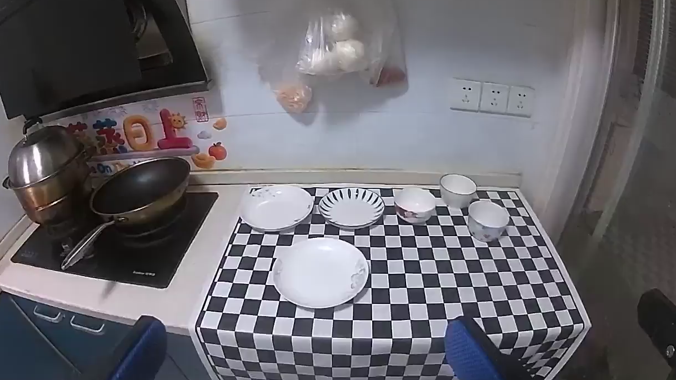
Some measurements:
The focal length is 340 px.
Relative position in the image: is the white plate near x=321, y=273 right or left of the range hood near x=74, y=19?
right

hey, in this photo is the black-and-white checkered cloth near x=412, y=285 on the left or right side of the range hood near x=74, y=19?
right

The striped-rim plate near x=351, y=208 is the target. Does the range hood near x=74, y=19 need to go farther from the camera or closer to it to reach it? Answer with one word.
farther

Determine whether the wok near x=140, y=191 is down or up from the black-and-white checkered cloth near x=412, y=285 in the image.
up

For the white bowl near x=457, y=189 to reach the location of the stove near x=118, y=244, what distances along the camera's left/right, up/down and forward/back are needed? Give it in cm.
left: 99.8, down: 16.0, back: 3.3

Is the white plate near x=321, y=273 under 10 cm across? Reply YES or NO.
NO

